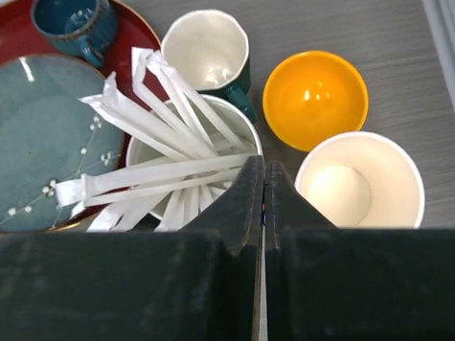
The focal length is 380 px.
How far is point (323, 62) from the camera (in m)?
0.415
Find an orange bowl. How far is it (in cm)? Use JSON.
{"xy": [314, 94], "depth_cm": 43.3}
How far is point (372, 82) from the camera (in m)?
0.461
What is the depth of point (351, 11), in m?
0.486
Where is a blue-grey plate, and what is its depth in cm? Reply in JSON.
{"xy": [32, 137], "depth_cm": 44.1}
